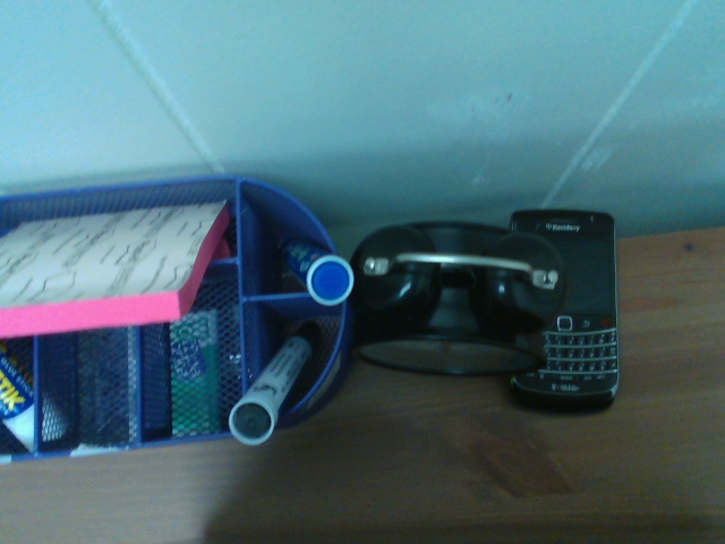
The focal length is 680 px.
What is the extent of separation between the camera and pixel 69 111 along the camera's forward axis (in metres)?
0.234

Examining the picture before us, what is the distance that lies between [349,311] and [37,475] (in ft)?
0.744

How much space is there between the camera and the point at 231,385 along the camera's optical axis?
1.140 feet

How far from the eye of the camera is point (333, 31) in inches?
8.09

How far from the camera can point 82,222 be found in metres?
0.305

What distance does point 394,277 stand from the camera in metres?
0.271

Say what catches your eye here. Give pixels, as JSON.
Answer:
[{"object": "black phone", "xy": [566, 313]}, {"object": "blue mesh organiser", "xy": [160, 329]}]

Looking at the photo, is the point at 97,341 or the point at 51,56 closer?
the point at 51,56

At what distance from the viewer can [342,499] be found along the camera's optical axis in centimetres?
36.5

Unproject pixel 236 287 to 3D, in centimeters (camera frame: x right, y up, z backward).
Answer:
(-6.5, -1.1, -35.1)

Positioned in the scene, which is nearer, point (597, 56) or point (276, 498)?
point (597, 56)

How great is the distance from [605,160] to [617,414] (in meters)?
0.133

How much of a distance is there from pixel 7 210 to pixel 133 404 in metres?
0.103

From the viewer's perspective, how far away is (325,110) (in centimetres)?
25.2

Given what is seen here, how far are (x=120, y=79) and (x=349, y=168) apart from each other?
11.4 centimetres

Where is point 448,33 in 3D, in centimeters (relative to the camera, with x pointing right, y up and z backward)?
(2.6, 7.2, -21.3)

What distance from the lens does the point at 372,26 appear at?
205 mm
